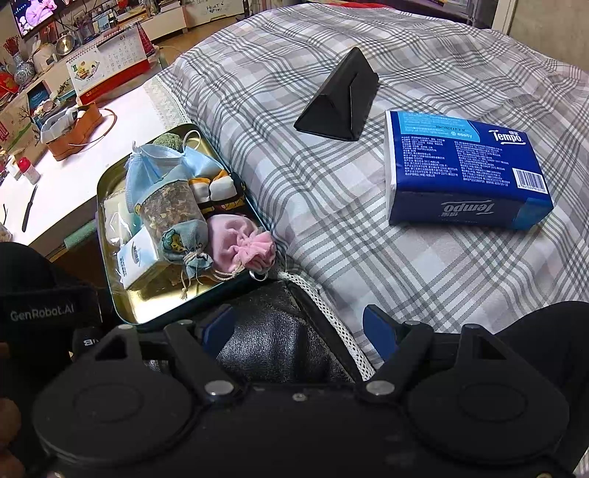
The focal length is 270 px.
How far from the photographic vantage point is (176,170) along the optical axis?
28.4 cm

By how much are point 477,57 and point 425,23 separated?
0.476 feet

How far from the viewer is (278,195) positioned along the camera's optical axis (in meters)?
0.28

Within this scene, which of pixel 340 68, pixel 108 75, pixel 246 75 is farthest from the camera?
pixel 108 75

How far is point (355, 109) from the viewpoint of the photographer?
28.6cm

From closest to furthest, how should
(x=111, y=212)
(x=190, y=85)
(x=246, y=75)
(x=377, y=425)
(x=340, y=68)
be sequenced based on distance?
(x=377, y=425) → (x=340, y=68) → (x=111, y=212) → (x=246, y=75) → (x=190, y=85)

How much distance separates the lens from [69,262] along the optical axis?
0.45 meters

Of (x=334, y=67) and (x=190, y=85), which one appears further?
(x=190, y=85)

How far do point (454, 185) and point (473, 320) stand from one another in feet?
0.36

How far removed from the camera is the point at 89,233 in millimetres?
423

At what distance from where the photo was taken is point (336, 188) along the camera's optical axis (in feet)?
0.86

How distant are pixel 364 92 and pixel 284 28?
0.36 m

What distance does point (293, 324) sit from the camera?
0.23 m

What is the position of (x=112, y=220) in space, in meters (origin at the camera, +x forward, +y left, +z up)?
(0.318, 0.264, 0.032)

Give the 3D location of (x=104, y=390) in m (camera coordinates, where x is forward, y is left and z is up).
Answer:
(0.045, 0.046, -0.034)

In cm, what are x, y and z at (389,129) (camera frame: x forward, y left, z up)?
(21.4, -7.6, 9.8)

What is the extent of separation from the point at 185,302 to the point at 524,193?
327mm

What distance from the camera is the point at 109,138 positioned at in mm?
492

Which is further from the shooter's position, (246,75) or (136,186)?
(246,75)

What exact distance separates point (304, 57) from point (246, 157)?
24.4 centimetres

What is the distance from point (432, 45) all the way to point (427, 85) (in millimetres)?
174

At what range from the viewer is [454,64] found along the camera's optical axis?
0.40 metres

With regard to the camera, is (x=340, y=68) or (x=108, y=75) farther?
(x=108, y=75)
